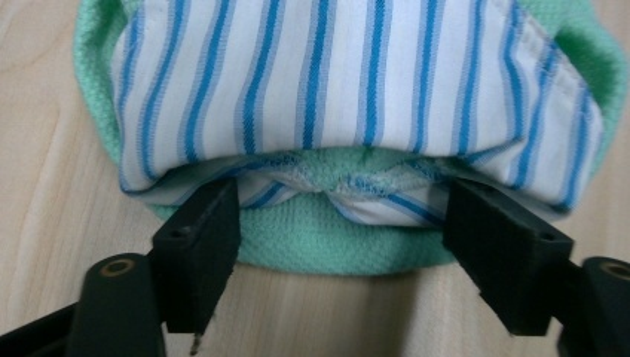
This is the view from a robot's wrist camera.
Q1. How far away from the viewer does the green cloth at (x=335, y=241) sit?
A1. Looks like 9.6 cm.

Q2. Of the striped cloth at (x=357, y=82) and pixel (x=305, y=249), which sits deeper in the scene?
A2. My answer is pixel (x=305, y=249).

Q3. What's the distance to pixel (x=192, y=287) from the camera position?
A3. Roughly 6.3 cm from the viewpoint.

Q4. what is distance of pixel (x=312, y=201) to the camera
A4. That's 9.7 cm.

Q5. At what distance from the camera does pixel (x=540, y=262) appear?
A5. Close to 6.2 cm.

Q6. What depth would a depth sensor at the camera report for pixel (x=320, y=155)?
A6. Close to 8.6 cm.

